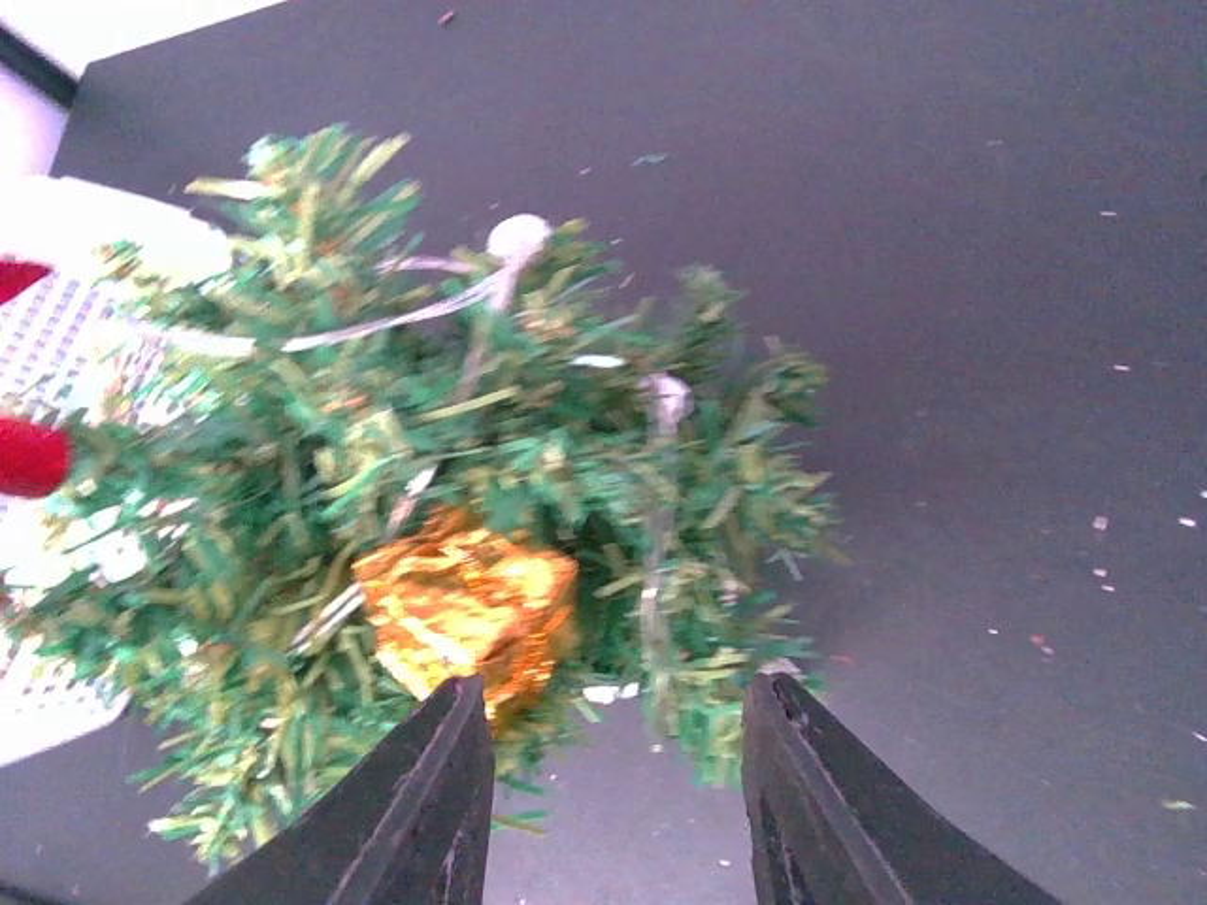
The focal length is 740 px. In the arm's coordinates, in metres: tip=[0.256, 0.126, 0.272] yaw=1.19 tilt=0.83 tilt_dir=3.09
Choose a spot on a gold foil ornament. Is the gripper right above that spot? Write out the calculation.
Gold foil ornament: at (462, 602)
Spot straight below the gripper: (731, 705)
Gap right in the picture ≈ -0.041 m
Gap up in the picture ≈ 0.019 m
Picture right, in the arm's axes = (cos(yaw), sin(yaw)) = (cos(1.19), sin(1.19)) = (0.372, 0.928)
Picture up, in the arm's axes = (-sin(yaw), cos(yaw)) = (-0.928, 0.372)
Move = gap right · picture right + gap up · picture up = -0.041 · (0.372, 0.928) + 0.019 · (-0.928, 0.372) = (-0.033, -0.031) m
Goal = tip + move = (0.256, 0.126) + (-0.033, -0.031) = (0.223, 0.095) m
Length of the move = √((-0.033)² + (-0.031)²) = 0.045 m
Lined up (within 0.02 m)? 0.045 ≥ 0.02, so no
